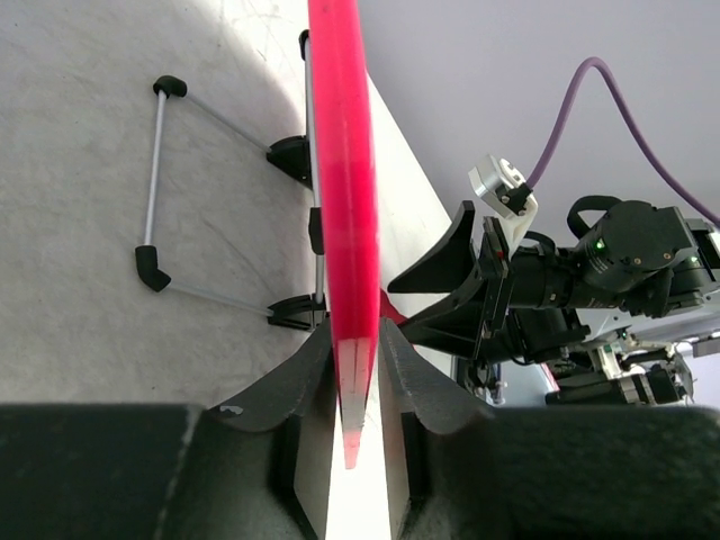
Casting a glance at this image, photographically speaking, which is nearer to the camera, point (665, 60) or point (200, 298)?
point (200, 298)

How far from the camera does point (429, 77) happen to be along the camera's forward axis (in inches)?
28.47

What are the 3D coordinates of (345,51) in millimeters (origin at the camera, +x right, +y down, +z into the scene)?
(-2, -31, 61)

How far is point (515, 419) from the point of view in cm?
3.4

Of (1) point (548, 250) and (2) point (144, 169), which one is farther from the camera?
(1) point (548, 250)

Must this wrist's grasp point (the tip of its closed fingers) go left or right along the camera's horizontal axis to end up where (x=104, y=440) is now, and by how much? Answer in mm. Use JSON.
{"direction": "left", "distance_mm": 17}

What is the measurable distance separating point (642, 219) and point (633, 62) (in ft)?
1.551

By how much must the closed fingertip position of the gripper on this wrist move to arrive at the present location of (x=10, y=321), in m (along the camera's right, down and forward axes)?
(-0.143, 0.001, 0.030)

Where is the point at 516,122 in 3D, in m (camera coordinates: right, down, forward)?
(0.259, -0.260, 0.738)

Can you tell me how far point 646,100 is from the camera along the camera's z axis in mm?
678

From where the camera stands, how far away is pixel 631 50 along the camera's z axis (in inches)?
25.34

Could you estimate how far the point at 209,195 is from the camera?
0.991 ft

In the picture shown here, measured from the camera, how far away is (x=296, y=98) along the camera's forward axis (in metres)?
0.460

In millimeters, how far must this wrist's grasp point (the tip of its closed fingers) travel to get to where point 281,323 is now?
174

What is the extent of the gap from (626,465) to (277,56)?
1.644ft

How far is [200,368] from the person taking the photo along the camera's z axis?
0.249 metres

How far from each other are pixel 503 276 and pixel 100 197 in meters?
0.276

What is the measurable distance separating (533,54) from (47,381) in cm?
74.2

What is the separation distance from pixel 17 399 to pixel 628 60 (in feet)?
2.652

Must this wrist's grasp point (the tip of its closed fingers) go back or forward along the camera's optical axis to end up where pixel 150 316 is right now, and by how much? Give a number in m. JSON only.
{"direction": "forward", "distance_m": 0.083}

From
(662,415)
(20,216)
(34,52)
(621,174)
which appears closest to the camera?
(662,415)

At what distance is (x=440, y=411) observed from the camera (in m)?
0.074

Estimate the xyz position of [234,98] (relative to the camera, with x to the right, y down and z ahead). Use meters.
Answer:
(-0.107, -0.149, 0.366)

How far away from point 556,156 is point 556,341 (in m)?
0.362

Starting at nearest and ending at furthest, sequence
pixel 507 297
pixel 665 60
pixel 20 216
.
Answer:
pixel 20 216 → pixel 507 297 → pixel 665 60

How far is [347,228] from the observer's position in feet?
0.209
